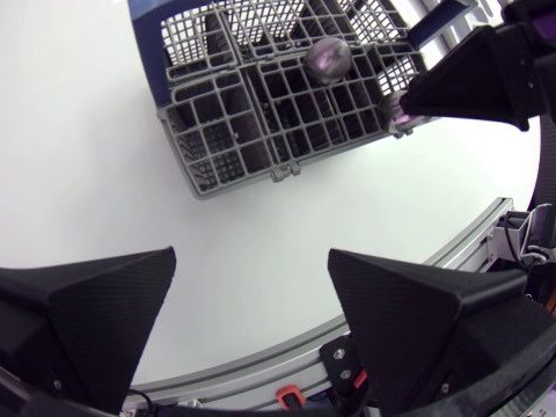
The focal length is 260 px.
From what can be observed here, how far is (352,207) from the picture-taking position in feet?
1.001

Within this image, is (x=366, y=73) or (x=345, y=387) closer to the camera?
(x=366, y=73)

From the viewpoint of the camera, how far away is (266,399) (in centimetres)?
26.2

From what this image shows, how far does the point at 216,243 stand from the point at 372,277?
21.9 centimetres

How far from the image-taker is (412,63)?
0.183m

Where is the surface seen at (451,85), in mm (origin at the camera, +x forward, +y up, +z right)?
(85, 50, 75)

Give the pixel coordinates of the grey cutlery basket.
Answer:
(241,139)

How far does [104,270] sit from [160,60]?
8.9 centimetres

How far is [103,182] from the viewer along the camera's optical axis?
0.242m

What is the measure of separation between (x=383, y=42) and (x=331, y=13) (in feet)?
0.162

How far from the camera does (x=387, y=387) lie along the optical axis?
65mm

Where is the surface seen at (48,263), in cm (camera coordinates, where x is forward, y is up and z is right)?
(22.9, -7.7, -28.3)

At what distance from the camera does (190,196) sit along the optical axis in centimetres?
26.4

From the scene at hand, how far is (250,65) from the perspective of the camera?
0.500 ft

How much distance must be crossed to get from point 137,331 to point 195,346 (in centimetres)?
24.9

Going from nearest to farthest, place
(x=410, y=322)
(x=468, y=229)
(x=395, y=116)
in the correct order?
(x=410, y=322) < (x=395, y=116) < (x=468, y=229)

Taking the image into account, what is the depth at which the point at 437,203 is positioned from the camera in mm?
337

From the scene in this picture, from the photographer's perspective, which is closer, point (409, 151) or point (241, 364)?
point (241, 364)
